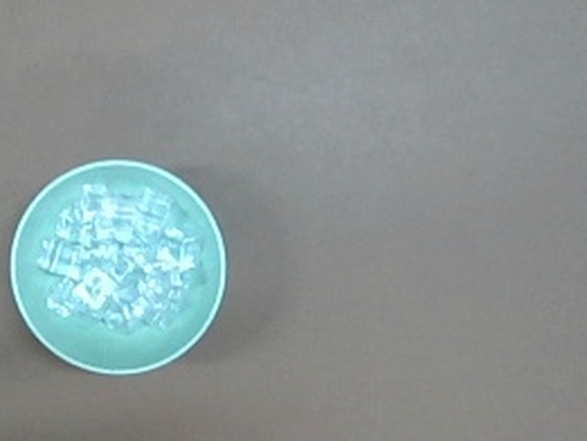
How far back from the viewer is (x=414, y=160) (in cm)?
60.6

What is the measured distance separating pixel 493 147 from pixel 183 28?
227mm

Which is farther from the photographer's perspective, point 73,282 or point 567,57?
point 567,57

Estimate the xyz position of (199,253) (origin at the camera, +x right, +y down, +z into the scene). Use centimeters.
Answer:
(-6.2, 2.1, 56.4)

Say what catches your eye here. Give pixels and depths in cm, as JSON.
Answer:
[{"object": "bowl", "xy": [34, 309], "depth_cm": 54.7}, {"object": "ice", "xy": [111, 266], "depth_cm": 56.2}]

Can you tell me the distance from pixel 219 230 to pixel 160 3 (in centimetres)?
16.2

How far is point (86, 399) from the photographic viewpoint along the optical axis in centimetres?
58.9

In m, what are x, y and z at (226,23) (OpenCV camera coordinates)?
(-0.046, -0.132, 0.589)

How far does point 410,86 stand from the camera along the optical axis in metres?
0.603

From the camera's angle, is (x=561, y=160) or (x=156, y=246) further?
(x=561, y=160)

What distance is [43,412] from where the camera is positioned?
58.7 centimetres

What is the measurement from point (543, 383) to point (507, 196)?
134mm

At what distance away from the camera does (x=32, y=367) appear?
0.585 meters

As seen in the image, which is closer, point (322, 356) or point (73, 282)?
point (73, 282)

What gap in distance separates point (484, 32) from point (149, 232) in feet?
0.869

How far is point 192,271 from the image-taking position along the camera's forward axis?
567 mm

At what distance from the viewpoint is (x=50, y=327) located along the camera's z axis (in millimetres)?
550

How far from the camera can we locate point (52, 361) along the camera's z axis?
586 millimetres
